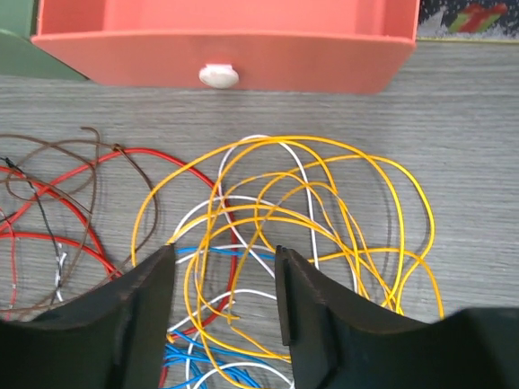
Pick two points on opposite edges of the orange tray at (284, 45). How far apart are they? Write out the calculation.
True size: about 18.2 cm
Edges: (39, 46), (414, 46)
Apparent size = 414 - 39 = 375 px
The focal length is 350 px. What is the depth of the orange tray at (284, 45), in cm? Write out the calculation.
Distance from the camera = focal length * true size / apparent size = 350 * 18.2 / 375 = 17.0 cm
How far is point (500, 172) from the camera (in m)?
0.198
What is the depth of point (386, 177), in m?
0.199
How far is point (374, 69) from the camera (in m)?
0.174
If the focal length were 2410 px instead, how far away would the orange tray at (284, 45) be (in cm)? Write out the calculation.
Distance from the camera = focal length * true size / apparent size = 2410 * 18.2 / 375 = 117.0 cm
